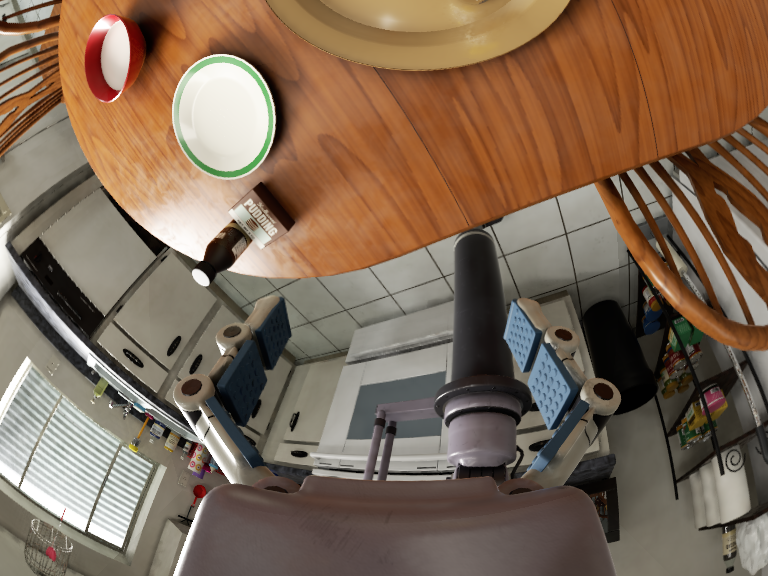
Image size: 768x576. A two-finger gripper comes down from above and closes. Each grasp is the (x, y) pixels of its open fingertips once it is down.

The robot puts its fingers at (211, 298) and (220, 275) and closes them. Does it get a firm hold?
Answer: No

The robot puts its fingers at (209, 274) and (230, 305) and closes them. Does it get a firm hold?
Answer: No

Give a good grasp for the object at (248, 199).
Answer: [[195, 248], [226, 281]]

